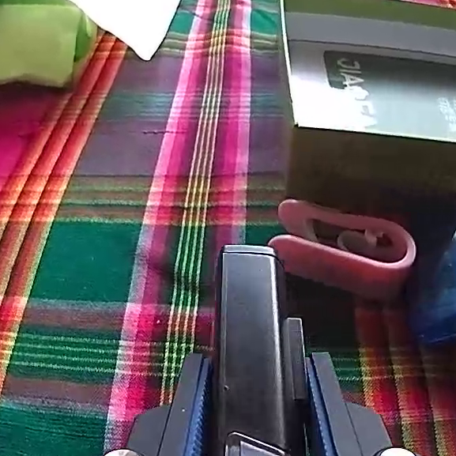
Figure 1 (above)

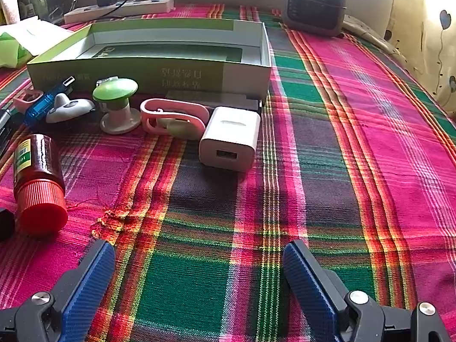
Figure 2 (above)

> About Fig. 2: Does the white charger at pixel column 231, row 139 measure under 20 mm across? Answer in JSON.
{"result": false}
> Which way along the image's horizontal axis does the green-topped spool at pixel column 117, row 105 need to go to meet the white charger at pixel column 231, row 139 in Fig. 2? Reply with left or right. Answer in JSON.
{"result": "right"}
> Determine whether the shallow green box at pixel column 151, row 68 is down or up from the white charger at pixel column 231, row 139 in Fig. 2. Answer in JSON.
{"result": "up"}
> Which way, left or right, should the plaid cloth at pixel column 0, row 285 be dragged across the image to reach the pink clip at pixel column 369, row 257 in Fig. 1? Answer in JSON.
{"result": "right"}
